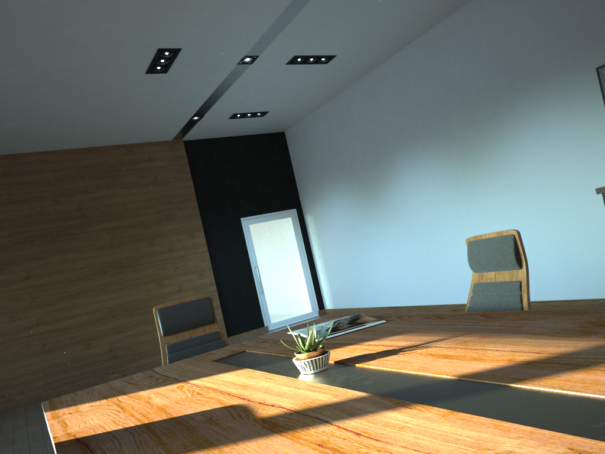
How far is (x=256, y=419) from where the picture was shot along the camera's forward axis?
1.50 meters

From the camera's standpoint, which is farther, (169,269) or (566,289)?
(169,269)

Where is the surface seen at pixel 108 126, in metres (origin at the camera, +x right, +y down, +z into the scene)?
(-2.86, -1.83, 7.71)

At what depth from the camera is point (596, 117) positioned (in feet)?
17.0

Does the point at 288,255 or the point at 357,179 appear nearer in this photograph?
the point at 357,179

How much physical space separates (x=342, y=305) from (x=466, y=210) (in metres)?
3.65

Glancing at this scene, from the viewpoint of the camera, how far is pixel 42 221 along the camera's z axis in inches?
317

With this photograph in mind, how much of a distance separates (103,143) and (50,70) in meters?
3.01

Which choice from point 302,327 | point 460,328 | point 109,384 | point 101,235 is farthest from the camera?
point 101,235

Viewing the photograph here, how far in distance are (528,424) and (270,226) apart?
29.9 ft

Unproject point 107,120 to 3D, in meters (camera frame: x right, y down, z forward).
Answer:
(-2.77, -1.86, 7.43)

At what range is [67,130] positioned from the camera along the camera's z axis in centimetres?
747

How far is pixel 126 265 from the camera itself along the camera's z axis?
8570 millimetres

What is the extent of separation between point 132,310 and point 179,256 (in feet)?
3.89

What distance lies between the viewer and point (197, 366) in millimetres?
2642

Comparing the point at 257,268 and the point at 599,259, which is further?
the point at 257,268

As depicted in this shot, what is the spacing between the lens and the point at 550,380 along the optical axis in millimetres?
1271

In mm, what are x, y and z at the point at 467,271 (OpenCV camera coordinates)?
(2208, 273, 6999)

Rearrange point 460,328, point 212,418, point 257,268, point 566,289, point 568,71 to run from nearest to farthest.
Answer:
1. point 212,418
2. point 460,328
3. point 568,71
4. point 566,289
5. point 257,268

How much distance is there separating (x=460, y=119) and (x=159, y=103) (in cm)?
403

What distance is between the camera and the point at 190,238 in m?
9.14

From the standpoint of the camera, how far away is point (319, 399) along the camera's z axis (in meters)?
1.55

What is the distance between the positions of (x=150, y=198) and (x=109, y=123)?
1.62 metres
